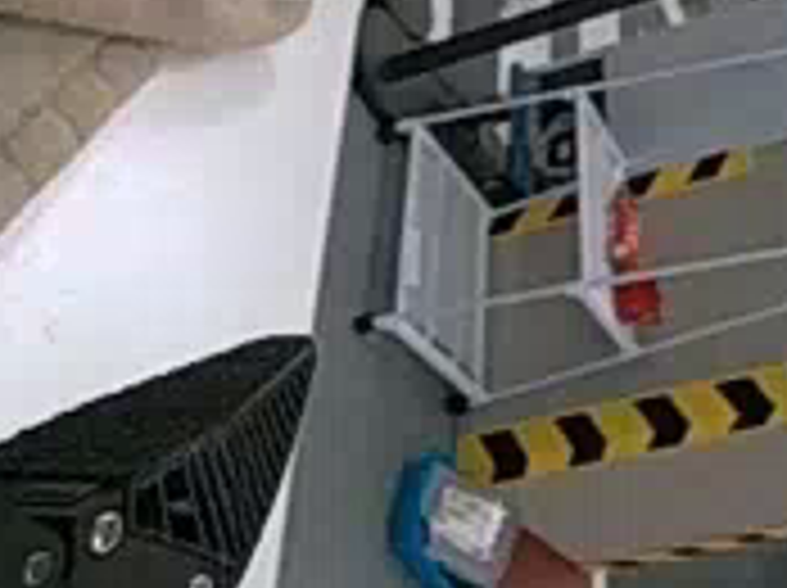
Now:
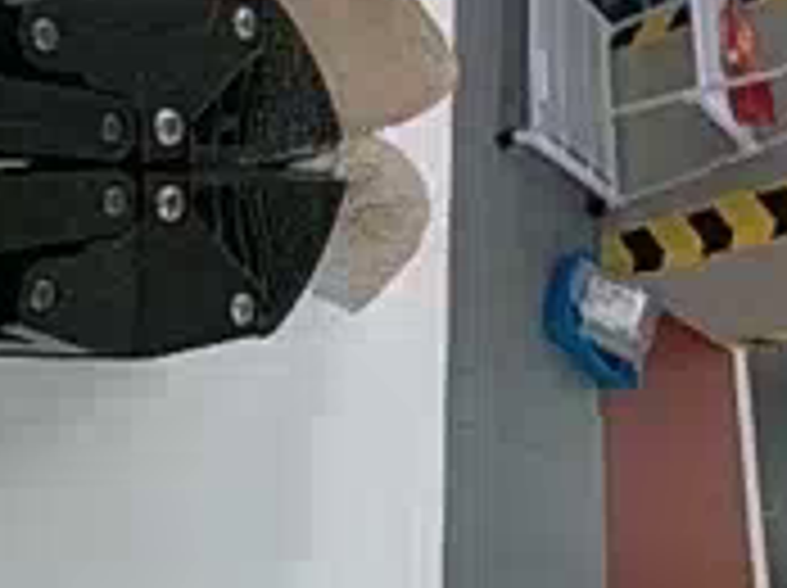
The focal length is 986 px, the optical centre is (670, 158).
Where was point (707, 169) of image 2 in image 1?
[583, 370]
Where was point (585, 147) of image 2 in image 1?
[451, 338]
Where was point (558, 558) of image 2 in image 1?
out of view
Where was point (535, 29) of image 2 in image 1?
[412, 207]
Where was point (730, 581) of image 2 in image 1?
out of view
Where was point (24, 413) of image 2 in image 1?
out of view
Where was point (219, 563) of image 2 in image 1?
out of view
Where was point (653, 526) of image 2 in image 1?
out of view
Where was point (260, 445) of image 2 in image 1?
out of view
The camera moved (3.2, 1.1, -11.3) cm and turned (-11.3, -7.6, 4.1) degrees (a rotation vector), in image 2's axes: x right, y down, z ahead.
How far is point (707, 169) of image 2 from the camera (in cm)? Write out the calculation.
In image 1: (583, 370)
Lens distortion: small
With the camera's turn undone = (583, 370) rotated by (11.3, 7.6, -4.1) degrees = (723, 173)
Disparity in x = 723 − 707 = 16 px
Pixels from centre = 723 − 670 = 53 px
Depth = (focal length × move right − pixels from centre × move ahead) / disparity = (986 × 3.2 − 53 × (-11.3)) / 16 = (3155.2 − (-598.9)) / 16 = 3754.1 / 16 = 234.6 cm
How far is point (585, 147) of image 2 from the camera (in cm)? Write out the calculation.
In image 1: (451, 338)
Lens distortion: small
With the camera's turn undone = (451, 338) rotated by (11.3, 7.6, -4.1) degrees = (594, 150)
Disparity in x = 594 − 585 = 9 px, too small to triangulate
Depth by eye ≈ 237.7 cm
